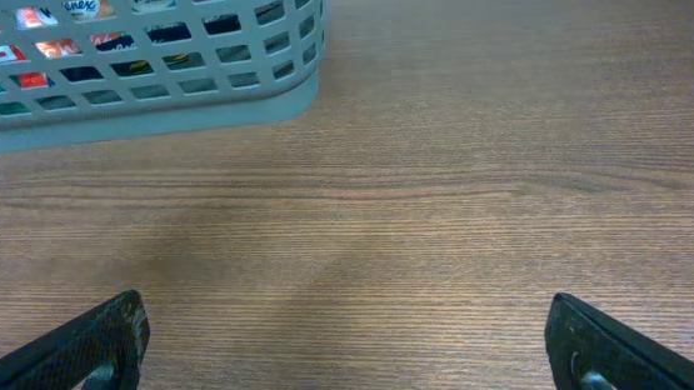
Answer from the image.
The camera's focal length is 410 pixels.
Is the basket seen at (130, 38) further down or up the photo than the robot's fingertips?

up

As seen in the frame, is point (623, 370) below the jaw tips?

yes

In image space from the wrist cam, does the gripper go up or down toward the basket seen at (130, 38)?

up

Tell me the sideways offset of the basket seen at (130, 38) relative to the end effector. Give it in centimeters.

left by 14.1 cm

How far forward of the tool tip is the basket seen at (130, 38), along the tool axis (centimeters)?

about 19.7 cm

